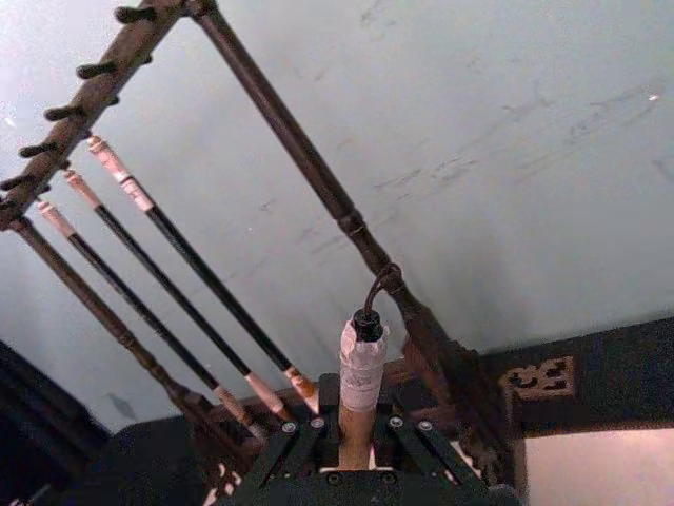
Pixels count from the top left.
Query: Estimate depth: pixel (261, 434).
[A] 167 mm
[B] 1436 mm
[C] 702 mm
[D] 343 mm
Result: D
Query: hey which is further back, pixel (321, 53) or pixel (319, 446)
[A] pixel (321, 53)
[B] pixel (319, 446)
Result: A
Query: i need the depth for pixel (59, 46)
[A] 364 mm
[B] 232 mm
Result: A
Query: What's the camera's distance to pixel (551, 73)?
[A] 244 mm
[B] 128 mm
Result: A
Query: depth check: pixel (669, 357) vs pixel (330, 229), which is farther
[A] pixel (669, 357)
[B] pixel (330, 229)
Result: B
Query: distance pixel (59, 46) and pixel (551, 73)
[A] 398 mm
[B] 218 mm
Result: A
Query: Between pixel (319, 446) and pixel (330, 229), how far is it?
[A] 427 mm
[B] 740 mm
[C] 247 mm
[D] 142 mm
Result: C
